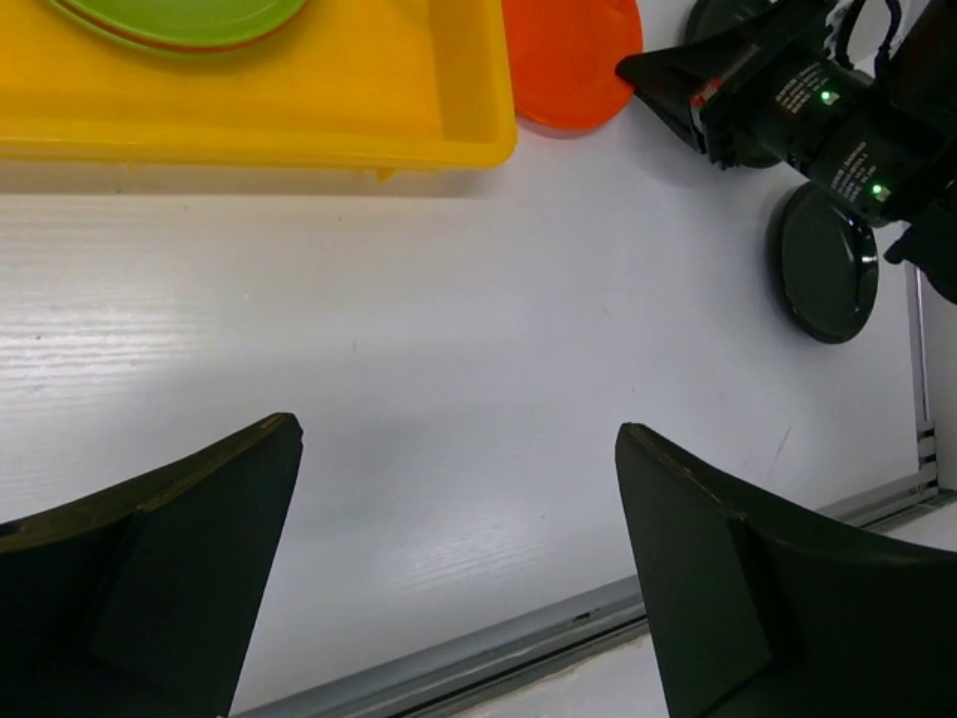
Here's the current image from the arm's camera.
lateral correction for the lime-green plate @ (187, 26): Left: 13.7 centimeters
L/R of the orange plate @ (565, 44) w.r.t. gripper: Right
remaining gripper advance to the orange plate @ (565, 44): 34.7 centimeters
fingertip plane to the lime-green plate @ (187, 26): 22.2 centimeters
